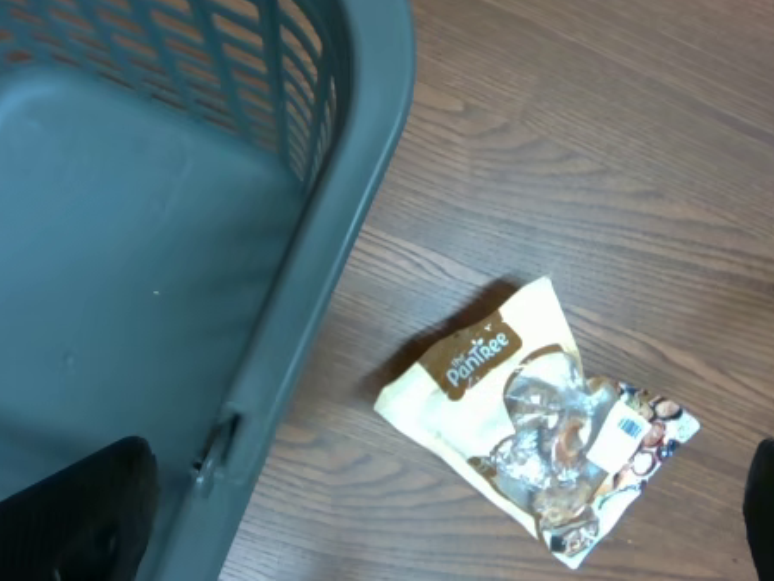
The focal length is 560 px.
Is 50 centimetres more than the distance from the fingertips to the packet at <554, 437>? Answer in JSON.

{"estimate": true}

